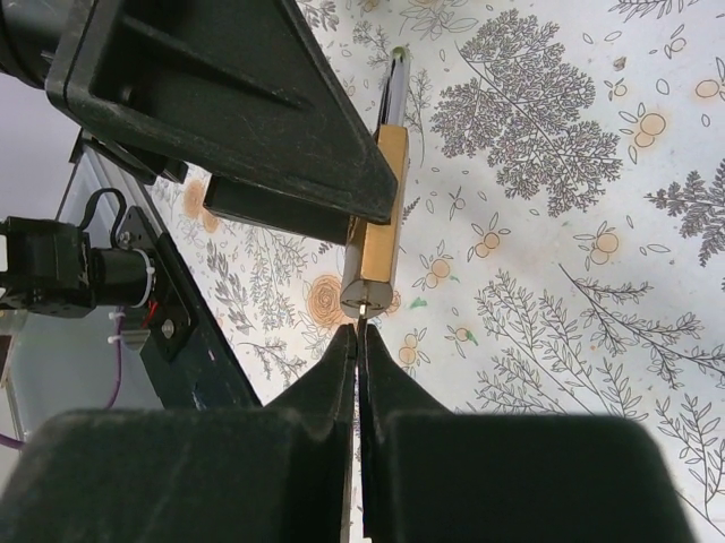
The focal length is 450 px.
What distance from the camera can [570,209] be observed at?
0.234 meters

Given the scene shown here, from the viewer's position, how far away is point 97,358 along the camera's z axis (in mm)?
591

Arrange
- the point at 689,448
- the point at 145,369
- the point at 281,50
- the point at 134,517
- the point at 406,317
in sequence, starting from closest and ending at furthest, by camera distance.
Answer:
1. the point at 134,517
2. the point at 281,50
3. the point at 689,448
4. the point at 406,317
5. the point at 145,369

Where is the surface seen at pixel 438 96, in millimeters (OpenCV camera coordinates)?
(49, -116, 286)

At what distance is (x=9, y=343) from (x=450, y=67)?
950 millimetres

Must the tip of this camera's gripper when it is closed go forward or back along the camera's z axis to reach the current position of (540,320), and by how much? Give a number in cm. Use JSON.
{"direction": "forward", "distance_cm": 9.1}

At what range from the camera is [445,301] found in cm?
27.6

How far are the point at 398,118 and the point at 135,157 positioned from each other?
83 millimetres

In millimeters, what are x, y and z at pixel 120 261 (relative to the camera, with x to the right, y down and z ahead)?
(-250, -15, 456)

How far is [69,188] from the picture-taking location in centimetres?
69.0

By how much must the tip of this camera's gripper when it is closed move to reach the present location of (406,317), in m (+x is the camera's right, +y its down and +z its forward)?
(0.030, 0.008, 0.144)

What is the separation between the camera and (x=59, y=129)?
629 millimetres

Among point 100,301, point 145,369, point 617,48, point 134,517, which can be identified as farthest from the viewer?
point 145,369

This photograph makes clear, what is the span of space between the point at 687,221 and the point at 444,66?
0.552 feet

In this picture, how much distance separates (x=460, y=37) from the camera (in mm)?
279

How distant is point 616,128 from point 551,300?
0.305 feet

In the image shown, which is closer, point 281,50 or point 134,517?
point 134,517

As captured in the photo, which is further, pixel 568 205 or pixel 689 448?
pixel 568 205

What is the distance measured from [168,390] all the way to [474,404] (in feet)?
1.141

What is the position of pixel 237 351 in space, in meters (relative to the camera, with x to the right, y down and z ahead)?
(-0.113, 0.067, 0.399)

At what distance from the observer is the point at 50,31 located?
5.45 inches

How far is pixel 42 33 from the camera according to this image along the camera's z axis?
0.139 m

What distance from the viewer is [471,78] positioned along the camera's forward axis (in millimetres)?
273

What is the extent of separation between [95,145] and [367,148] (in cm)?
8.6

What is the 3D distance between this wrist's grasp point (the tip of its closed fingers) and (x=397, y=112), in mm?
73

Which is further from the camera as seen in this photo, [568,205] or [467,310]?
[467,310]

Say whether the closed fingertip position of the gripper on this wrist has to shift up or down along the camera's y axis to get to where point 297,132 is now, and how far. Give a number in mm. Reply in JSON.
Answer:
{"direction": "up", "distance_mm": 58}
